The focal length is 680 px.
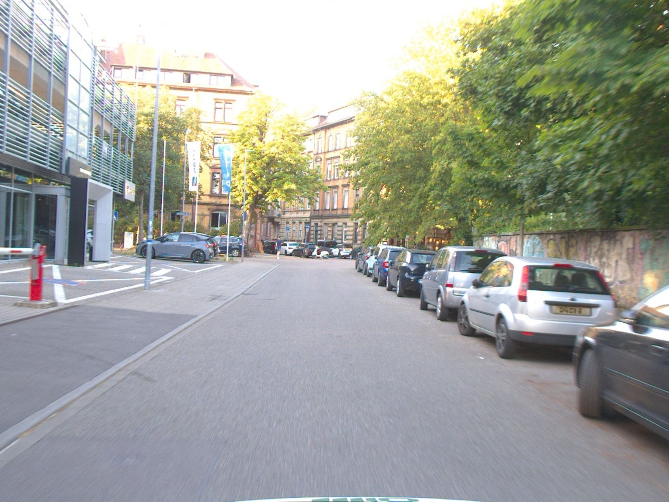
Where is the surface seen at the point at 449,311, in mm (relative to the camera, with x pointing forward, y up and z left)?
(14634, -1247, -2488)

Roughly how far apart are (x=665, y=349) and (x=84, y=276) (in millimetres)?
18768

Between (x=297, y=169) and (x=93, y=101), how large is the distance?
94.4 ft

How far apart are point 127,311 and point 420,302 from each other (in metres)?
8.93

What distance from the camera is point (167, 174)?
45.2 m

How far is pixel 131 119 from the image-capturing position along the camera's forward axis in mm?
42635

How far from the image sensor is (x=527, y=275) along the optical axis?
32.1 ft

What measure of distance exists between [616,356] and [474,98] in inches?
498

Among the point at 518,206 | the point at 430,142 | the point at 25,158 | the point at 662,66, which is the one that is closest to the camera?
the point at 662,66

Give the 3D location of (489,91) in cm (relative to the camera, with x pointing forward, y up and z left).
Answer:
(1551, 349, -356)

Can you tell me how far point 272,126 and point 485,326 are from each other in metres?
45.8

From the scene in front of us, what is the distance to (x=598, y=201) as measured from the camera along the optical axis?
42.8 feet

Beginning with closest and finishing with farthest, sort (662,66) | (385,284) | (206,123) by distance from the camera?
(662,66) → (385,284) → (206,123)

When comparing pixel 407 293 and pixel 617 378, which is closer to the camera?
pixel 617 378

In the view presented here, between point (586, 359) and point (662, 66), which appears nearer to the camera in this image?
point (586, 359)

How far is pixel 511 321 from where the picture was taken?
31.5ft

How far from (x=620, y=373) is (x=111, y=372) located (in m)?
5.36

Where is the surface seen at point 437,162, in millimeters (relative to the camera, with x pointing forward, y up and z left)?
(30676, 3820, -4708)

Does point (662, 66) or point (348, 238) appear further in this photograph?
point (348, 238)

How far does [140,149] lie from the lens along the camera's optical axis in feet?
136

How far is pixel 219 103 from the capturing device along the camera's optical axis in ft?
224

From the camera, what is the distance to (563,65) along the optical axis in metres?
8.38

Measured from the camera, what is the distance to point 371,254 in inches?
1306
